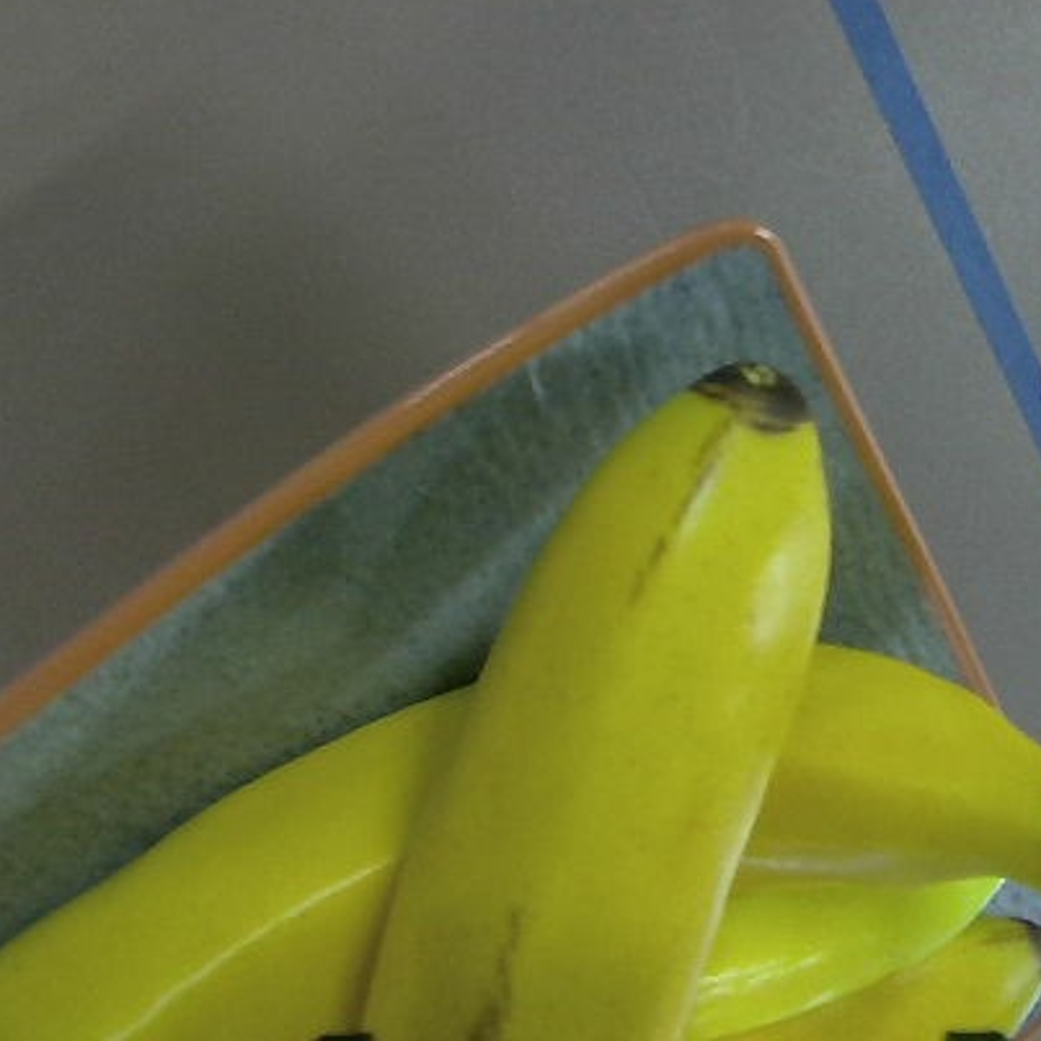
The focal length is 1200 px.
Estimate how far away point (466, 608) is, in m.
0.18
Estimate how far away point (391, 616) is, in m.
0.17
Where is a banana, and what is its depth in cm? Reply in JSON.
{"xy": [582, 822], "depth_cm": 13.2}
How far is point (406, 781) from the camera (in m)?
0.15
